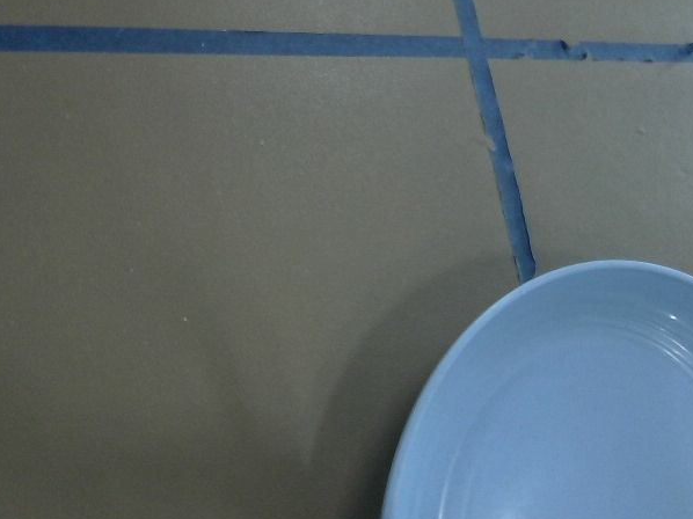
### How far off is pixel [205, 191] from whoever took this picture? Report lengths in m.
0.186

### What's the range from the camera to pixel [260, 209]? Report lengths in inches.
7.5

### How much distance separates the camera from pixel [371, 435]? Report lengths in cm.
18.4

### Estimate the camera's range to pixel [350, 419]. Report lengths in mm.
183

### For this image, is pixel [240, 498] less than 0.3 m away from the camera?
yes

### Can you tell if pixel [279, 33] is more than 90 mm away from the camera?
yes

